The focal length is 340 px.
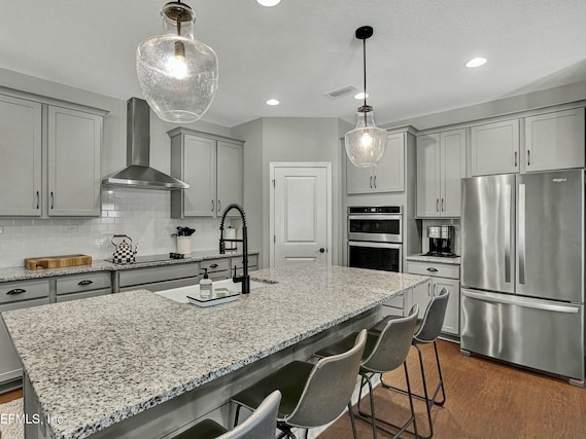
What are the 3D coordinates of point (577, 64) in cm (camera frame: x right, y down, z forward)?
(250, -137, 307)

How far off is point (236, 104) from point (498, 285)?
134 inches

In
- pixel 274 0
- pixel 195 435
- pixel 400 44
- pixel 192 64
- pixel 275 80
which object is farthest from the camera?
pixel 275 80

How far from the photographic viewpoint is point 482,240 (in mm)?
3356

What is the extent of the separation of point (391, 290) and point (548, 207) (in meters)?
1.92

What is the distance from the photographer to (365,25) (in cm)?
241

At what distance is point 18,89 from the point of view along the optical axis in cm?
278

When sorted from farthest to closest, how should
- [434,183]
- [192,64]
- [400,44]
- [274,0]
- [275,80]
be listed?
[434,183] → [275,80] → [400,44] → [274,0] → [192,64]

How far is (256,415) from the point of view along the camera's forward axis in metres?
0.82

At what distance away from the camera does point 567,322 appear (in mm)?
2942

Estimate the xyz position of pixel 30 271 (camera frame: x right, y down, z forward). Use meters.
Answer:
(-2.23, 0.45, 2.77)

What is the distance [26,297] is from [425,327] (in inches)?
118

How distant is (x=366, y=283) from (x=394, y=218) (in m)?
2.05

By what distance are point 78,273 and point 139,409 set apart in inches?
101

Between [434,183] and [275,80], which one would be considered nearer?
[275,80]

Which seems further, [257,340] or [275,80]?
[275,80]

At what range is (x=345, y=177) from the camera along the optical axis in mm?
4699

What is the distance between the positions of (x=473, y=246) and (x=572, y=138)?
4.51 feet

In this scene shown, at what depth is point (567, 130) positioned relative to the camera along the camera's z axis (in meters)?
3.36

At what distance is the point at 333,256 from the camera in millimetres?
4499

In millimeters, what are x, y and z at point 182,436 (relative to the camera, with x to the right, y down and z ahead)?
(-385, 757, 1156)

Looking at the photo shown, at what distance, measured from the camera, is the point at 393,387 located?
2.79 metres

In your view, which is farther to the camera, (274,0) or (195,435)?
(274,0)
